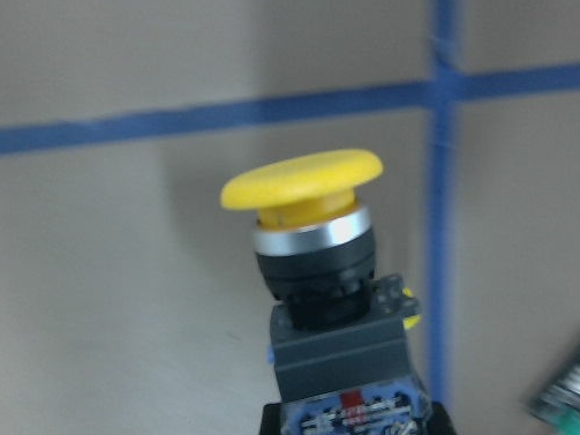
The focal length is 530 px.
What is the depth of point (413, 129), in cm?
22.5
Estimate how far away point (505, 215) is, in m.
0.240
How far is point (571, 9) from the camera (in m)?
0.215
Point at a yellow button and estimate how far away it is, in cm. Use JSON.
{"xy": [301, 181], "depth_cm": 13.1}
